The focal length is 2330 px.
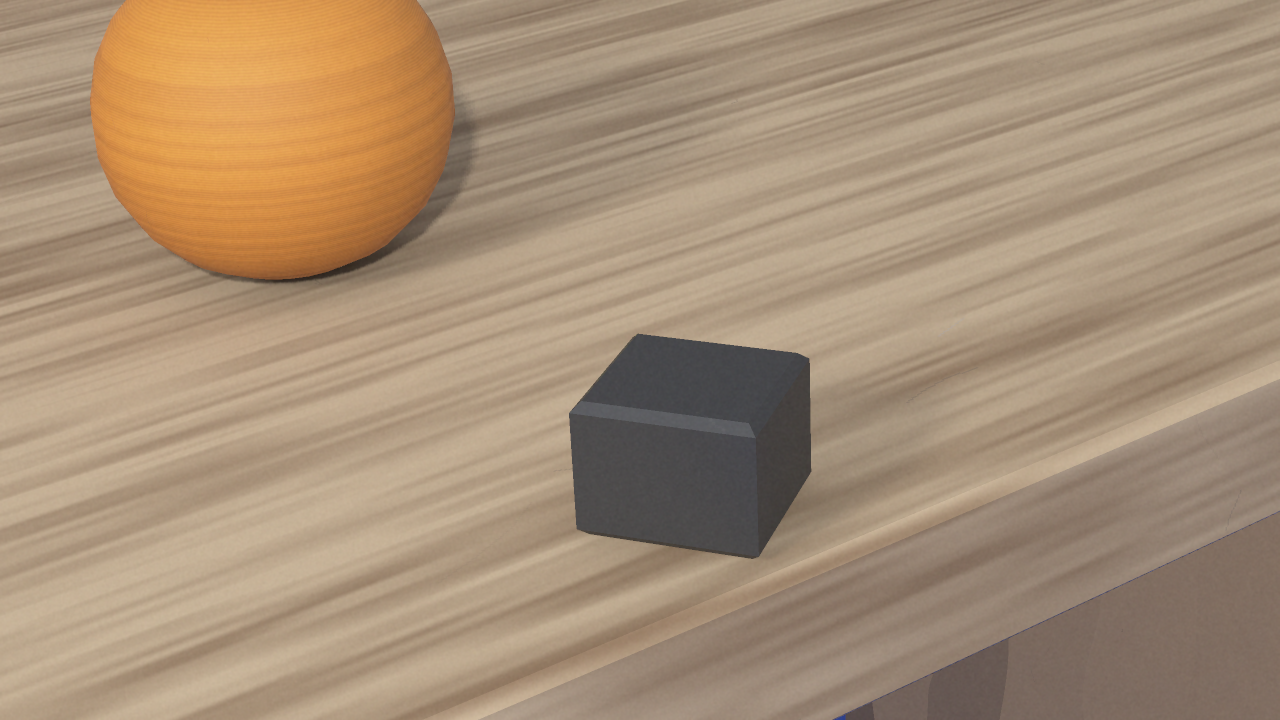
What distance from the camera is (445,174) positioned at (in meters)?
0.477

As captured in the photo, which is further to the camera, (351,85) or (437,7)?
(437,7)

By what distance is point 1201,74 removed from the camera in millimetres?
510

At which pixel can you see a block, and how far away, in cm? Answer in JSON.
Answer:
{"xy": [692, 445], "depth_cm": 32.9}

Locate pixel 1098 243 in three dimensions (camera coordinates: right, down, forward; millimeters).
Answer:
(85, -21, 431)

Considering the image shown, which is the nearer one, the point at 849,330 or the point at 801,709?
the point at 801,709

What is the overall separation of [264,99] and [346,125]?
15 millimetres

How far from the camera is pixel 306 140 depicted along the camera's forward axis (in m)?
0.398

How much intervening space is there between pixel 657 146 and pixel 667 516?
0.164m

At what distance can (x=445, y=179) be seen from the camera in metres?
0.474

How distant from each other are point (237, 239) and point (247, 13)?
39 mm

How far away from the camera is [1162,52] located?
0.524m

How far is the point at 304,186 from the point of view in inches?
15.79

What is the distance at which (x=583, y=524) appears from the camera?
342 mm

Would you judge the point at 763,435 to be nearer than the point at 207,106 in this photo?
Yes

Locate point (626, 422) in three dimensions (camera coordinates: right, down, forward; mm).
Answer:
(-2, 9, 331)

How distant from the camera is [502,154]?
485mm

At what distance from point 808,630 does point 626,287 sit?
10.3cm
